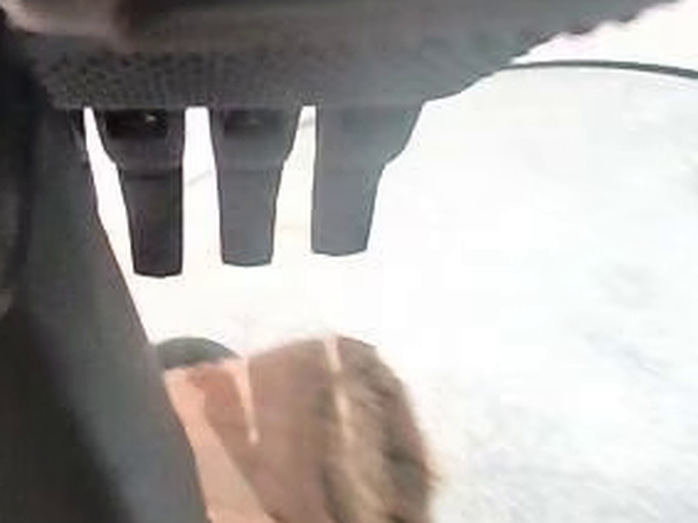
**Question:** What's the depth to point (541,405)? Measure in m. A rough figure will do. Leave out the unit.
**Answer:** 0.61

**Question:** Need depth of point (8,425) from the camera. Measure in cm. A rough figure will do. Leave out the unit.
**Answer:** 6

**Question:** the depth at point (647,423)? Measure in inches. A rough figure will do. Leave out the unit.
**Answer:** 22

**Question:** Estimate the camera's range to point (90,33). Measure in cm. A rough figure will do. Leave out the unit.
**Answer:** 6

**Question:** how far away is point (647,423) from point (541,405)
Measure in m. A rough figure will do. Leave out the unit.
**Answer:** 0.07

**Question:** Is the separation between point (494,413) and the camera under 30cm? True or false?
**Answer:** false

